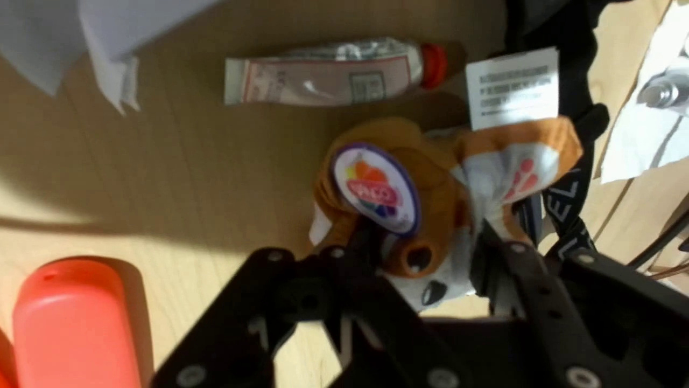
Report the depth value at the red case located at (x=75, y=323). -> about 14 cm
Report the depth value at the spot at (x=167, y=92). -> about 13 cm
Report the depth value at the black strap located at (x=591, y=124). -> about 17 cm
Report the depth value at the spot at (x=328, y=37). -> about 14 cm
Report the depth value at the tube located at (x=334, y=75). -> about 13 cm
Report the depth value at the spot at (x=124, y=347). -> about 16 cm
Can you tell how far the spot at (x=135, y=60) is from the camera? -> about 12 cm
